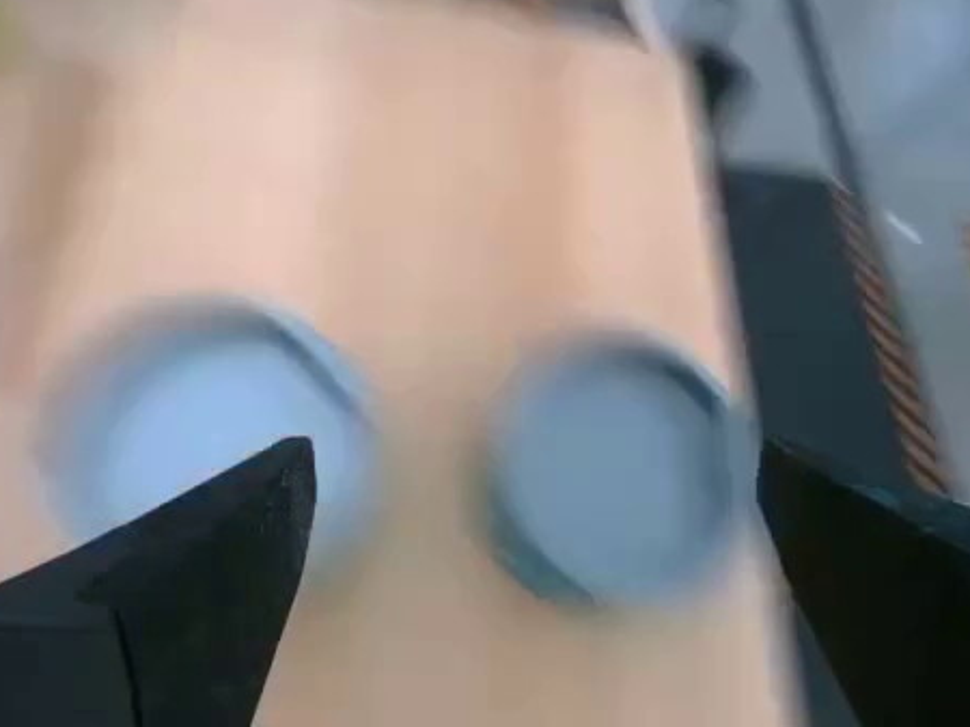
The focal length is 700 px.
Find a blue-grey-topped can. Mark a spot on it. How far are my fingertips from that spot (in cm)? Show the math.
Where the fingertips would meet: at (552, 462), depth ≈ 10.9 cm
Blue-grey-topped can: at (624, 439), depth ≈ 17.3 cm
Ahead = object depth − fingertip depth = 17.3 − 10.9 = 6.4 cm
Right of the fingertips ≈ 2.4 cm
Down from the fingertips ≈ 0.5 cm
Distance = √(ahead² + right² + down²) = √(6.4² + 2.4² + 0.5²) = 6.9 cm
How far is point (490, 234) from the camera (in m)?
0.226
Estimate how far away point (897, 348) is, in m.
1.516
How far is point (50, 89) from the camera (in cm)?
38.6
